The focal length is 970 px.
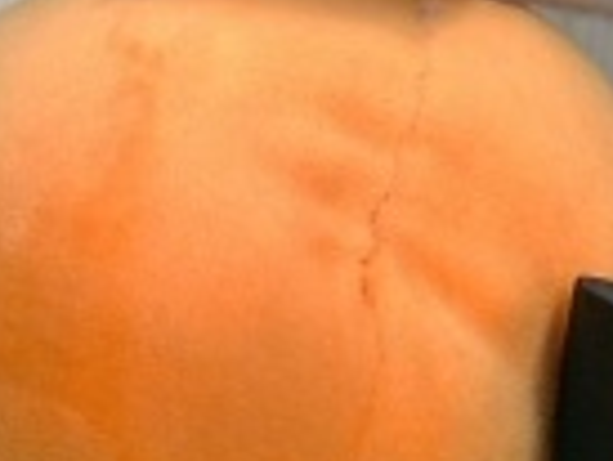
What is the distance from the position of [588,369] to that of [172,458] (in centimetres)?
4.0

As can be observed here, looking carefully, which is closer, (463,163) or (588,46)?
(463,163)

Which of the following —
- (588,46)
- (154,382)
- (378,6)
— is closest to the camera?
(154,382)

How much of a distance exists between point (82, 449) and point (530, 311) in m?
0.04

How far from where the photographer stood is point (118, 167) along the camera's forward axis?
0.09 m

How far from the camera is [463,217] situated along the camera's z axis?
9.7 cm

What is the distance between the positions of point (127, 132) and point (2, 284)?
0.02 meters

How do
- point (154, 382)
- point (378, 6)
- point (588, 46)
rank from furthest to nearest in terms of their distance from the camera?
1. point (588, 46)
2. point (378, 6)
3. point (154, 382)

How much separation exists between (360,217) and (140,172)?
0.02 metres

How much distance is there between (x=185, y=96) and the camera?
0.318 feet

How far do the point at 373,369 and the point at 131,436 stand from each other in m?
0.02

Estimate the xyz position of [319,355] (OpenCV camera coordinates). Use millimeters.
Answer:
(1, 11, 87)

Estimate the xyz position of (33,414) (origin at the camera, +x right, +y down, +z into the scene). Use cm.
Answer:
(-2.4, 1.6, 8.4)

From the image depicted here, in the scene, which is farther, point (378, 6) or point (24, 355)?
point (378, 6)

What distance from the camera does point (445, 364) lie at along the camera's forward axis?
0.300 feet

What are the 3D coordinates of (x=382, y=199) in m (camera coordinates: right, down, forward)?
(0.007, -0.003, 0.094)

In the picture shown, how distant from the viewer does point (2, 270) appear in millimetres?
86

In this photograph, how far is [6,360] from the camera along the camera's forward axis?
0.279 ft

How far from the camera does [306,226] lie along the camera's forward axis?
91 millimetres

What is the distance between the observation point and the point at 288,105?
9.7 cm

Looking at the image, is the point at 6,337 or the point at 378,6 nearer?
the point at 6,337

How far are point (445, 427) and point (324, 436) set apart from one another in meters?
0.01

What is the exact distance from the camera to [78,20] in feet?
0.32
